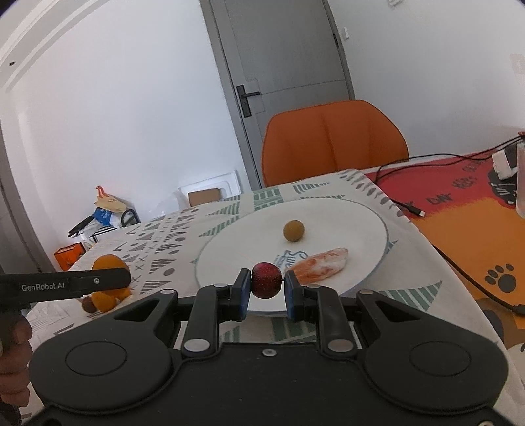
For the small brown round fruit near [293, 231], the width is 2.9 cm.
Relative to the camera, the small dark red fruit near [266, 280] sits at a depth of 12.6 cm.
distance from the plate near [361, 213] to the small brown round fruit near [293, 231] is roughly 8.6 cm
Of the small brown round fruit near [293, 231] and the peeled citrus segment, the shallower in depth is the peeled citrus segment.
